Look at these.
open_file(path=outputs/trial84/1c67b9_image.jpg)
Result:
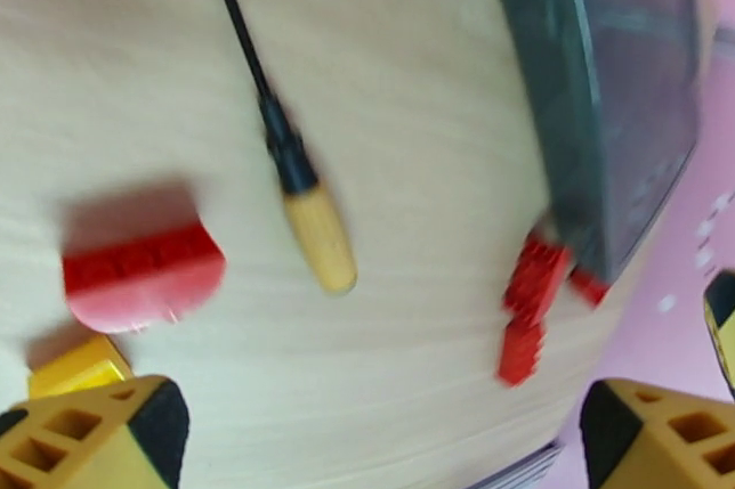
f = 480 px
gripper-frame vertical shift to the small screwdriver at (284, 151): Up by 0.7cm.
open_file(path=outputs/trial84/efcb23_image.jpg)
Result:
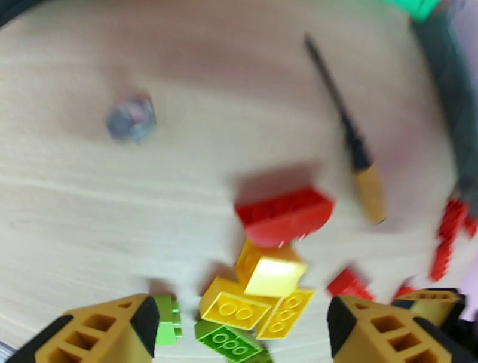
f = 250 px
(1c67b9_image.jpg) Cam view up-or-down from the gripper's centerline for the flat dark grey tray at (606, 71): Up.
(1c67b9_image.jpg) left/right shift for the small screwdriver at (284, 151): Left by 3.9cm.
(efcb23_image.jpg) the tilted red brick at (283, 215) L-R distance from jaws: Right by 2.5cm.
